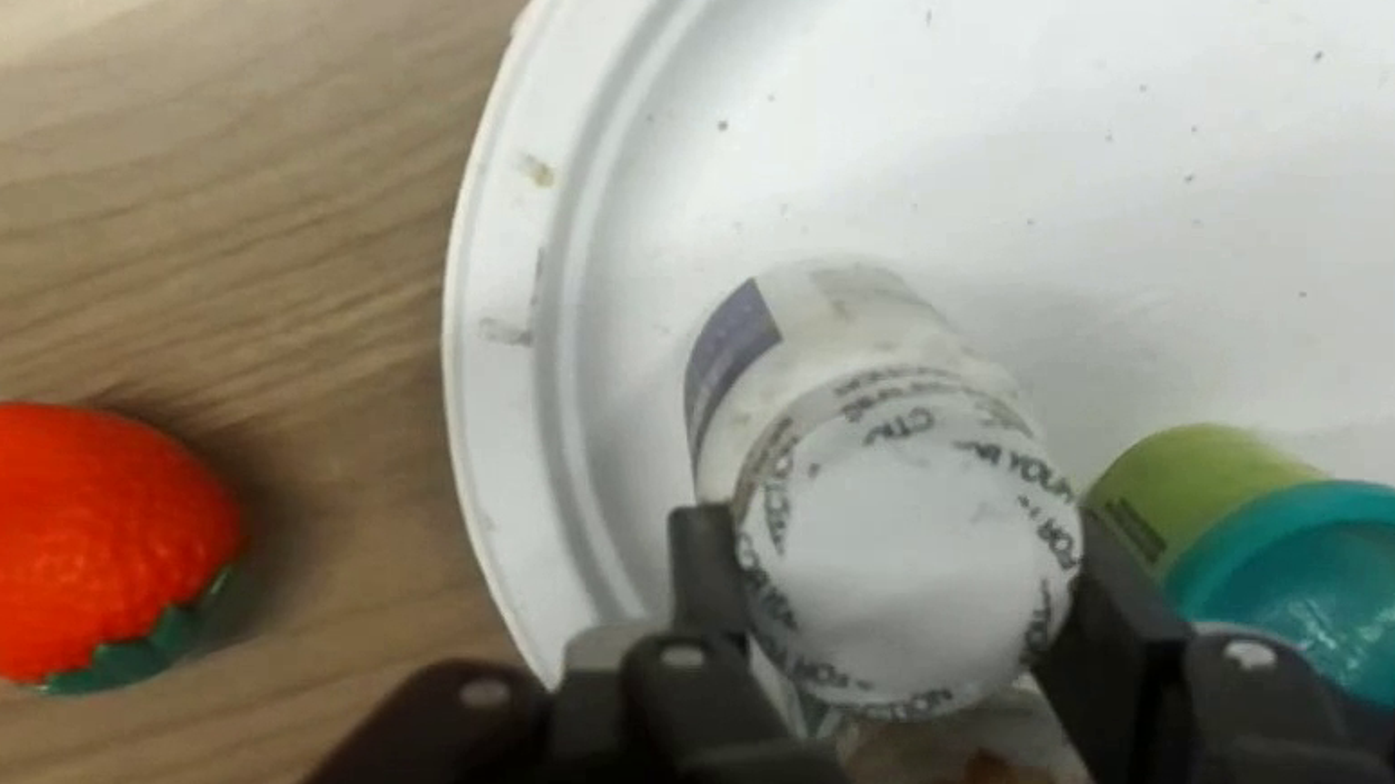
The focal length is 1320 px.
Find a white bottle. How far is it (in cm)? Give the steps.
Location: (871, 456)
Opposite edges: (737, 540), (1032, 424)
Size in pixels = √((1032 − 737)² + (540 − 424)²) = 317 px
True size ≈ 3.4 cm
Depth = focal length × true size / size in pixels = 1320 × 3.4 / 317 = 14.2 cm
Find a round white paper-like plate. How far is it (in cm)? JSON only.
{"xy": [1264, 56], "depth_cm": 21.4}
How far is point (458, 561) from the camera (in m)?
0.241
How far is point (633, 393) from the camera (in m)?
0.229
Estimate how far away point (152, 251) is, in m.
0.225
